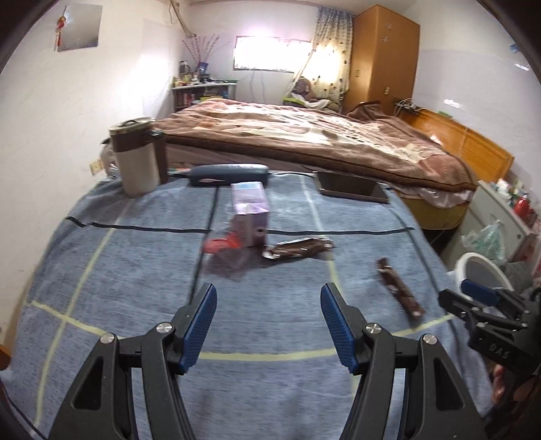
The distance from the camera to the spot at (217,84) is 189.2 cm.
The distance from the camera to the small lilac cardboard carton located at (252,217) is 22.3 cm.
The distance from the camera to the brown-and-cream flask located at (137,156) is 27.6 cm.
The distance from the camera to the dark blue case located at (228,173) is 35.4 cm.
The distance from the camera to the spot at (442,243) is 87.6 cm.
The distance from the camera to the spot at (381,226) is 30.4 cm.
